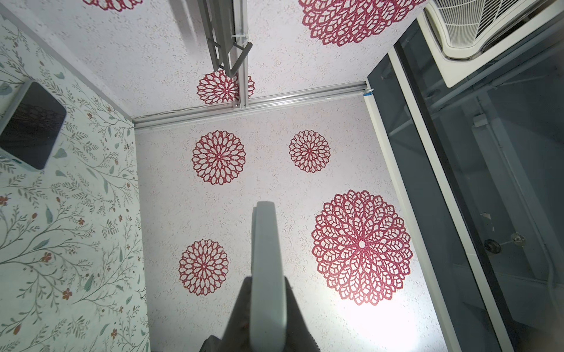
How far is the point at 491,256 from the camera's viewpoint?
166.8 centimetres

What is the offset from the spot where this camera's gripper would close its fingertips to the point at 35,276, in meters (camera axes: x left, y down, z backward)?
(0.363, 0.102, -0.218)

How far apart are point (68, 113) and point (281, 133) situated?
0.630 m

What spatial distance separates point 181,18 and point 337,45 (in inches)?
18.00

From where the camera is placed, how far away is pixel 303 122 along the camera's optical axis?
2.739 feet

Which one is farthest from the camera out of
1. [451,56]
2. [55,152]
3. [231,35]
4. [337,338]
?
[451,56]

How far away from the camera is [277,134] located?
0.815 m

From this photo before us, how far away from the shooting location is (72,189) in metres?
0.411

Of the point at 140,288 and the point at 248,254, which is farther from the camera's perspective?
the point at 248,254

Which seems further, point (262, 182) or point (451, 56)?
point (451, 56)

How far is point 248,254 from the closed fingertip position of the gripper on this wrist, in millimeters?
654

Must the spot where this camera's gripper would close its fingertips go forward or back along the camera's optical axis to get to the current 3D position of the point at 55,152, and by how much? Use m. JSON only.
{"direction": "forward", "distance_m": 0.292}

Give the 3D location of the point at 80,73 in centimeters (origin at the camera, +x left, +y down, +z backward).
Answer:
(45.8, -23.6, -49.1)

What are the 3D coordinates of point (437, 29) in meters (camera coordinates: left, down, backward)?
(-1.414, -1.108, -1.613)

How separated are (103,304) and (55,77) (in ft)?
1.550

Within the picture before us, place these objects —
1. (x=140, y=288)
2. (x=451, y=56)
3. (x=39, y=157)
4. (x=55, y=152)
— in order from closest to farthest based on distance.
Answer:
(x=39, y=157) < (x=55, y=152) < (x=140, y=288) < (x=451, y=56)

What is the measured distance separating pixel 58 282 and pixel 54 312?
0.143 feet

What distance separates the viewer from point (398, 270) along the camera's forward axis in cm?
72.9

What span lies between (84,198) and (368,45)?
2.952 feet

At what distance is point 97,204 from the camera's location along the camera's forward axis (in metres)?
0.470

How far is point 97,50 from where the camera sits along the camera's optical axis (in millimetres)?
486

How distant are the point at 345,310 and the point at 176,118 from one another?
0.911m

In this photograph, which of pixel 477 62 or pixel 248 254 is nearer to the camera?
pixel 248 254

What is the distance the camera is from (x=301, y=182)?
0.778 metres

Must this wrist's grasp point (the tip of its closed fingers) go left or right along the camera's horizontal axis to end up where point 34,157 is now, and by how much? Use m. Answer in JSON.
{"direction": "left", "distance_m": 0.390}

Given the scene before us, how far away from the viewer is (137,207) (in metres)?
0.640

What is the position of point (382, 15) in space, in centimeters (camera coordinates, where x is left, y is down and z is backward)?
(-33.1, -41.9, -55.4)
